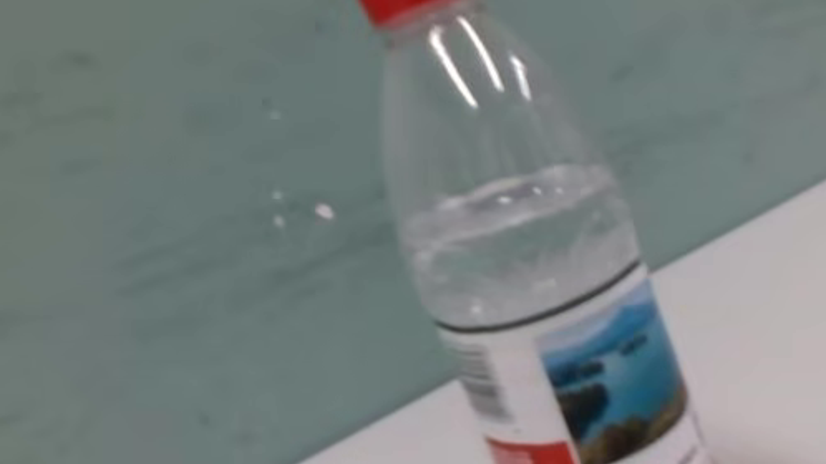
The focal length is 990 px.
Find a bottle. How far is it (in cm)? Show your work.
Pixel: (515, 227)
Endpoints: (421, 299), (630, 222)
Apparent span = √((630 - 421)² + (299 - 222)²) = 223 px
True span ≈ 6.1 cm
Distance from the camera = focal length · true span / apparent span = 990 · 6.1 / 223 = 27.1 cm
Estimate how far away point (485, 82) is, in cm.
25.9
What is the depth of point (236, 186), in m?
0.53
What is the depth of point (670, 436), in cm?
27.4
